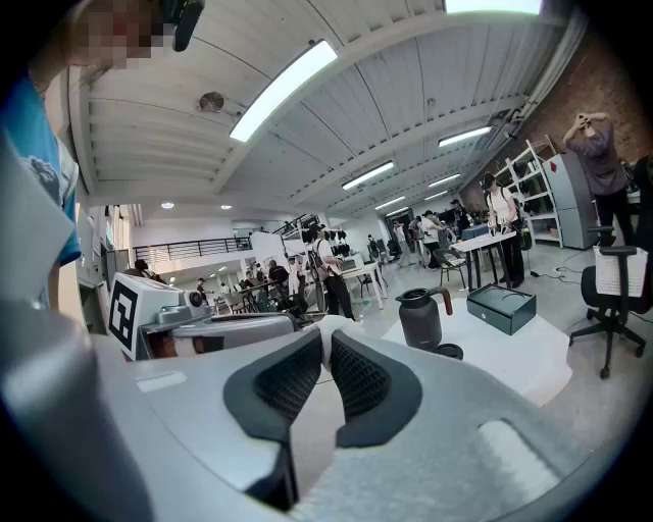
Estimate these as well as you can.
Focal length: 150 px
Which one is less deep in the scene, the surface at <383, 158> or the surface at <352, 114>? the surface at <352, 114>
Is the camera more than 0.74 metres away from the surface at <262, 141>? yes
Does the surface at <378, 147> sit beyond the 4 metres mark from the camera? no
